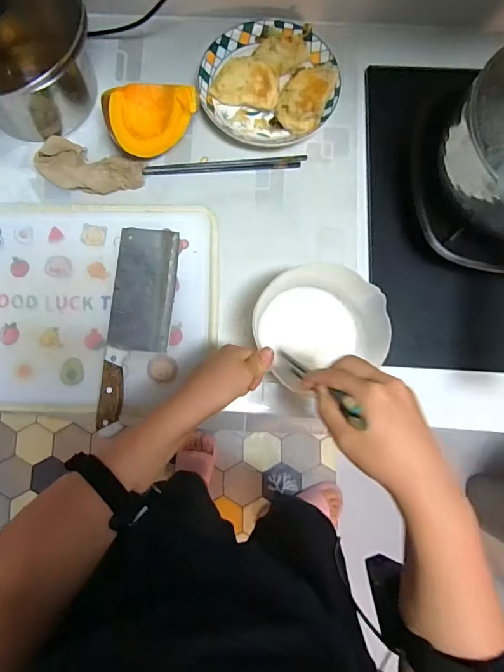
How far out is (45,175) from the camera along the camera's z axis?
1.805 feet

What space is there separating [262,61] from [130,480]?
57.1cm

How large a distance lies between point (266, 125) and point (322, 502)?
40.15 inches

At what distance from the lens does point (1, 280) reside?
0.524 metres

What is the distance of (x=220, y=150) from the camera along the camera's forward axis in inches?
23.53

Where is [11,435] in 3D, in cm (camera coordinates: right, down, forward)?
(-72.7, 29.5, 117.4)

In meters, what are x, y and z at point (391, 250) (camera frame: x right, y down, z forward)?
(0.183, -0.121, 0.611)

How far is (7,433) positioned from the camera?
1171 millimetres

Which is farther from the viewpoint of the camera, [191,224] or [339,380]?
[191,224]

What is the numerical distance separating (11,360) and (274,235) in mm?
400

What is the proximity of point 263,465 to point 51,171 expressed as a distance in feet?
3.336

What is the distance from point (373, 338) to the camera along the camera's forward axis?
1.702 feet

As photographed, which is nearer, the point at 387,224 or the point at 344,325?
the point at 344,325

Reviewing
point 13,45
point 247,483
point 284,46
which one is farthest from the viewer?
point 247,483

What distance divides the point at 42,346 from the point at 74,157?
0.895 ft

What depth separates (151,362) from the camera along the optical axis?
54.1cm

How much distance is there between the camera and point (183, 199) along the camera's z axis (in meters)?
0.585

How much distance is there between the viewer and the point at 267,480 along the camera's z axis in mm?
1293

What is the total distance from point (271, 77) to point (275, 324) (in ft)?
1.131

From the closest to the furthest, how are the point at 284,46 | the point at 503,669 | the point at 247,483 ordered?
1. the point at 503,669
2. the point at 284,46
3. the point at 247,483

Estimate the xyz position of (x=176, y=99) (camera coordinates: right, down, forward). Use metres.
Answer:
(-0.105, -0.320, 0.537)

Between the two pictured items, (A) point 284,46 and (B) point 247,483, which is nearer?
(A) point 284,46

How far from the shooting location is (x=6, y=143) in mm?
571
